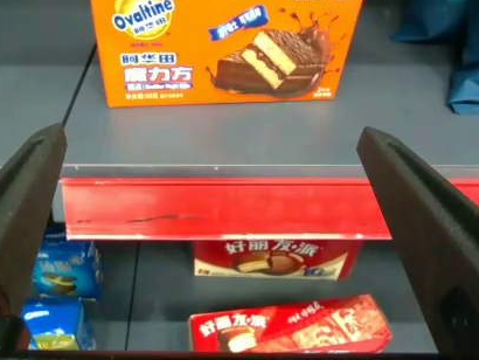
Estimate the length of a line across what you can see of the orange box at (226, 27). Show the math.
True span ~ 21.2 cm
Edge pixels: (95, 30), (354, 25)
Span in pixels = sqrt((354 - 95)**2 + (30 - 25)**2) = 259 px
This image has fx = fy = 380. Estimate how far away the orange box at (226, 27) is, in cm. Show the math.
Depth = focal length * true span / span in pixels = 380 * 21.2 / 259 = 31.1 cm
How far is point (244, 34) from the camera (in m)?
0.313
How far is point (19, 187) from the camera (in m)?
0.091
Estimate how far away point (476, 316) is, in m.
0.073
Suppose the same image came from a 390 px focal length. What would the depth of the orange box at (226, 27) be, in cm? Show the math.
Depth = focal length * true span / span in pixels = 390 * 21.2 / 259 = 31.9 cm
